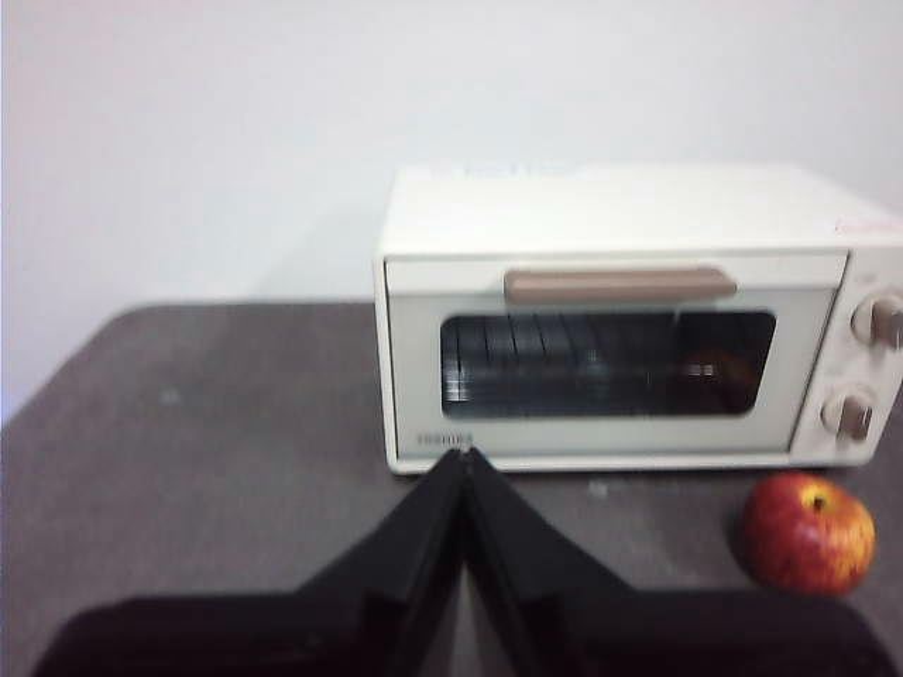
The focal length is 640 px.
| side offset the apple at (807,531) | 20cm right. |
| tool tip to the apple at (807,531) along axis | 21cm. |
